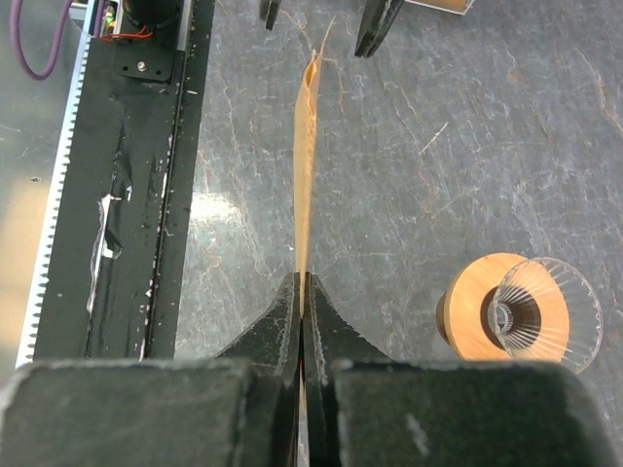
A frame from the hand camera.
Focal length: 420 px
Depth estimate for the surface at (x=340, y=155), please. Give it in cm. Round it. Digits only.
55
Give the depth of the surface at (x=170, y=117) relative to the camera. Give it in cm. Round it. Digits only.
52
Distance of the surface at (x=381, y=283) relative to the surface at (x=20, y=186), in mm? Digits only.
437
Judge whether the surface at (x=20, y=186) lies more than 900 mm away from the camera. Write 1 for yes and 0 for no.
0
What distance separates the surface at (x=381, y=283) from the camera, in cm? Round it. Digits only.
52
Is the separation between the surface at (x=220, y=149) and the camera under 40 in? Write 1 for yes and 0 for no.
1
